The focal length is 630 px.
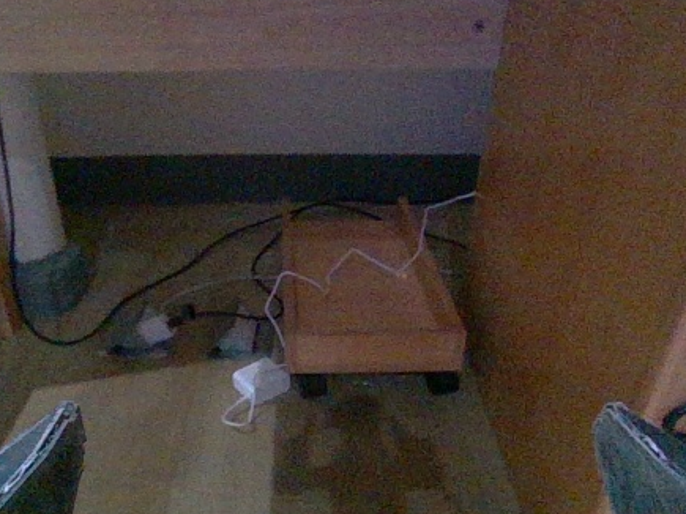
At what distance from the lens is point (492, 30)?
32.90 inches

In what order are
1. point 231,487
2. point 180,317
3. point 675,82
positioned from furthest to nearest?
1. point 180,317
2. point 231,487
3. point 675,82

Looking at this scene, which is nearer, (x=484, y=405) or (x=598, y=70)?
(x=598, y=70)

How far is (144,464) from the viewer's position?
776 mm

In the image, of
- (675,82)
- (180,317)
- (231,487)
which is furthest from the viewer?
(180,317)

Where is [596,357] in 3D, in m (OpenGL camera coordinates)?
(0.216, -0.086, -0.555)

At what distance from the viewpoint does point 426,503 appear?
75.4 centimetres

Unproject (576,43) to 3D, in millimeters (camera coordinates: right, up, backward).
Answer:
(219, 201, -623)

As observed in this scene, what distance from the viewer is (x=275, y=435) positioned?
0.83 meters

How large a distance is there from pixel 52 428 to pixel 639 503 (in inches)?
3.32

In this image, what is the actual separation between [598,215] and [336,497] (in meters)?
0.44

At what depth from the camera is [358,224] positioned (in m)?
1.24

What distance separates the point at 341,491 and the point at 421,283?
1.356 feet

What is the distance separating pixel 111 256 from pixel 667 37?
3.364 feet

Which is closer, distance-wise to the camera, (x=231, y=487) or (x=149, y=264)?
(x=231, y=487)

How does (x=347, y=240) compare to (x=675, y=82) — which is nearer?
(x=675, y=82)

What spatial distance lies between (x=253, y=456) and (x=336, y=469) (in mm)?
109

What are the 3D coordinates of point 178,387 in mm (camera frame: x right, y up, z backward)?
(-240, -190, -894)

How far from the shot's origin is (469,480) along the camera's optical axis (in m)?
0.79

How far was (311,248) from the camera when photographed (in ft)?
3.81

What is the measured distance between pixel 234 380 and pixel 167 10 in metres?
0.51

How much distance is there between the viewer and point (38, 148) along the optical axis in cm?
99.3

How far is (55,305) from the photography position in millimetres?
1061
